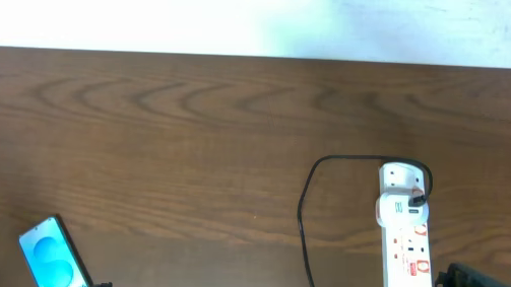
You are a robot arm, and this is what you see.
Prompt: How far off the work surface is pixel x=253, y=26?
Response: Its height is 73 mm.

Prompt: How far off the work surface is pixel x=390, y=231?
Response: It's 26 mm up.

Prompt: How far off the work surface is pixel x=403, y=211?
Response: It's 59 mm up.

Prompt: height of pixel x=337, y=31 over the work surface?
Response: Its height is 70 mm.

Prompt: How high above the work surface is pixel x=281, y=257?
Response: It's 0 mm up.

